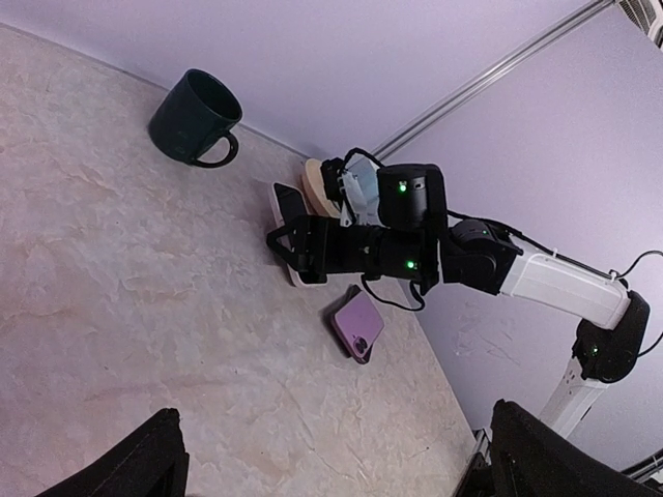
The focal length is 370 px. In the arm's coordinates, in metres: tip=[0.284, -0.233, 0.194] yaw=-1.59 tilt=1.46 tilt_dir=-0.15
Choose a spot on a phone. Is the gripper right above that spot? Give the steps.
Phone: at (286, 199)
Going straight down, the gripper lands at: (111, 490)
Offset right in the picture ~ 0.065 m
Offset up in the picture ~ 0.402 m
Picture right, in the arm's axes = (cos(yaw), sin(yaw)) = (cos(-1.59), sin(-1.59)) = (-0.019, -1.000)
Picture up, in the arm's axes = (-sin(yaw), cos(yaw)) = (1.000, -0.019)
Move = offset right * picture right + offset up * picture up = 0.065 * (-0.019, -1.000) + 0.402 * (1.000, -0.019) = (0.401, -0.073) m
New position = tip + move = (0.284, -0.233) + (0.401, -0.073) = (0.685, -0.306) m
Distance to move = sqrt(0.401**2 + (-0.073)**2) = 0.408 m
Lined up (within 0.02 m)? 0.408 >= 0.02, so no
